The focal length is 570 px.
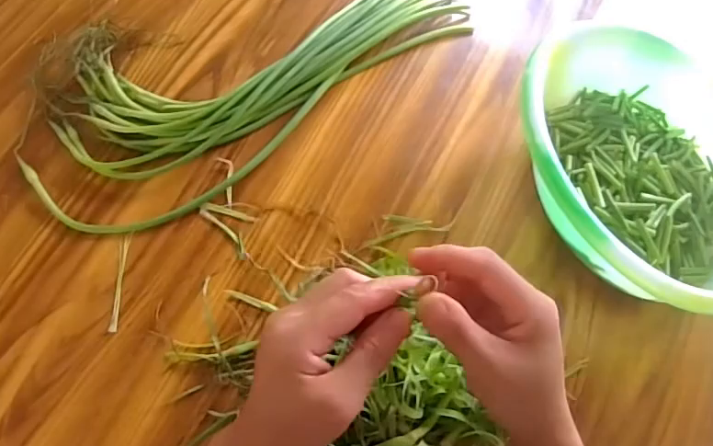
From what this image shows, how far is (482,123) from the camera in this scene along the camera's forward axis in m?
0.529

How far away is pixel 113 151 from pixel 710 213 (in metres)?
0.571

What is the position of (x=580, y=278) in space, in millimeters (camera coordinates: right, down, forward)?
(195, 46, 461)

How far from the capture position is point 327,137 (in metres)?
0.495

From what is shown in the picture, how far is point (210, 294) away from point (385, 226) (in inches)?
5.94

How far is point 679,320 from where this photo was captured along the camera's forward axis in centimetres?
45.4

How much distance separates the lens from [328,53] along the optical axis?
513 millimetres

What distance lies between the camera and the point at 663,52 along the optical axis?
0.508 meters

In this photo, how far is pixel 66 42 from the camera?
508 millimetres

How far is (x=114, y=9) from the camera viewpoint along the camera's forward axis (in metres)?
0.546

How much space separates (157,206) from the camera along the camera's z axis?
44.1 cm

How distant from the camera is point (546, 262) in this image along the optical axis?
463 mm

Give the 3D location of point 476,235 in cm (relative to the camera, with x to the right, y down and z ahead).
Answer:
(10.0, 0.9, 46.5)

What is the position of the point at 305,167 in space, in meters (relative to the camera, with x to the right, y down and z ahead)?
(-0.043, -0.047, 0.478)
